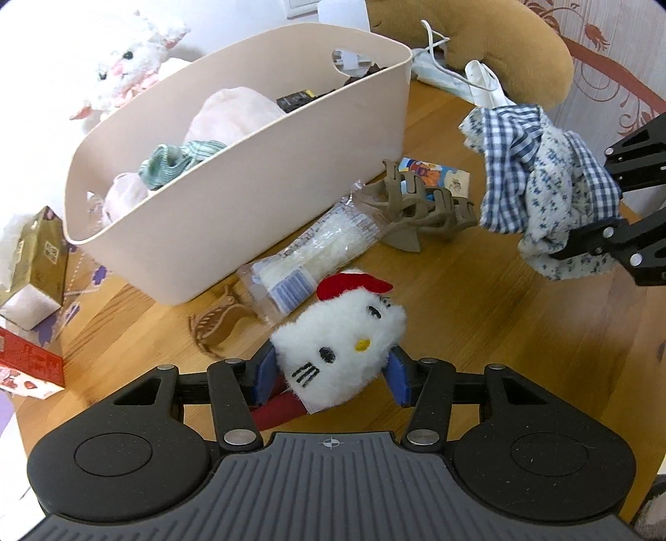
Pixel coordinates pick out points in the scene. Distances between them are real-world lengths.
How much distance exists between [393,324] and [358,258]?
113 millimetres

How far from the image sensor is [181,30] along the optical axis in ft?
0.854

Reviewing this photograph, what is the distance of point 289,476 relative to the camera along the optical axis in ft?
0.158

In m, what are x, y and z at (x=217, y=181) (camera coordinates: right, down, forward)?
(-0.065, -0.052, 0.166)

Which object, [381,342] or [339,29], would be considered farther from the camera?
[339,29]

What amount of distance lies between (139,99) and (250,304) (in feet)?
0.823

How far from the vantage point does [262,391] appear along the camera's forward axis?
107 mm

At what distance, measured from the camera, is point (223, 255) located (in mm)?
221

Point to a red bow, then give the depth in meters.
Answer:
[347, 284], 0.152 meters

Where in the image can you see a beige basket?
(233,199)

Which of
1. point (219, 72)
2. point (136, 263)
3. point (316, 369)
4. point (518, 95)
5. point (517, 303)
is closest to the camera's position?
point (316, 369)

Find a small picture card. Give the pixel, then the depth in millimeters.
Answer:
(437, 175), 251 millimeters

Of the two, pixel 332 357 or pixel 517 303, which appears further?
pixel 517 303

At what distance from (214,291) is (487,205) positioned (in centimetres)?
21.3

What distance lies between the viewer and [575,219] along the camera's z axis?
5.24 inches

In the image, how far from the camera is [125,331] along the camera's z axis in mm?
243

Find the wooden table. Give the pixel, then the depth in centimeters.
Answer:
(478, 341), 19.9 centimeters

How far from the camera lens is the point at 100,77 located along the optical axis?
0.697 ft

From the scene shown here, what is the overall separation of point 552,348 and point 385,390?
13.3cm

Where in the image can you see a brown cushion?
(499, 45)

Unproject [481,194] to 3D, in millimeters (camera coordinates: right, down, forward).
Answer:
(143, -73, 263)

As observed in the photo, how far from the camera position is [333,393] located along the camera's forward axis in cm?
12.9

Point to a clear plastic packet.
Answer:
(308, 258)
